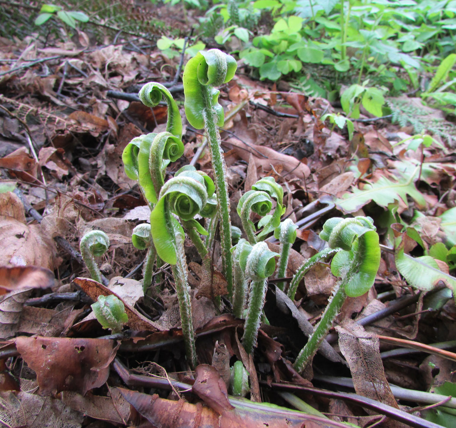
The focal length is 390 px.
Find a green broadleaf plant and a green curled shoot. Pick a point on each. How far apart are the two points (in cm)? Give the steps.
Green broadleaf plant: pixel (60, 15), depth ≈ 61.2 cm
Green curled shoot: pixel (346, 268), depth ≈ 20.0 cm
Offset in the image plane ≈ 47.3 cm
Depth offset = 61.2 - 20.0 = 41.2 cm
Straight-line distance = √(offset in the image plane² + depth offset²) = √(47.3² + 41.2²) = 62.7 cm
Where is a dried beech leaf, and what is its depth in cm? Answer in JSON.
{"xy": [67, 362], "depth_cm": 21.7}
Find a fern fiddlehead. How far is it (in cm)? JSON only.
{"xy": [209, 120], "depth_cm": 21.5}
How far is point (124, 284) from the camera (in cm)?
27.0
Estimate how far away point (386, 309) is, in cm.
27.7
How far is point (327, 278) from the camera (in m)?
0.289
